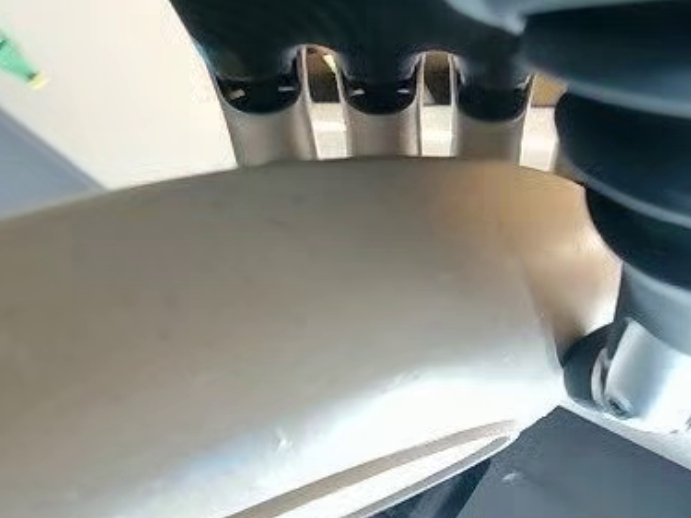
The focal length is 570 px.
The spot at (96, 321) is how far from the camera (cm)?
7.8 cm

The spot at (500, 364) is how far from the camera (cm)?
9.5 cm

The spot at (203, 412) is how far from the camera (cm)?
7.8 cm

The spot at (286, 102) is how far from the camera (cm)?
11.5 cm

The spot at (566, 373) is how far from the camera (cm)?
10.4 cm

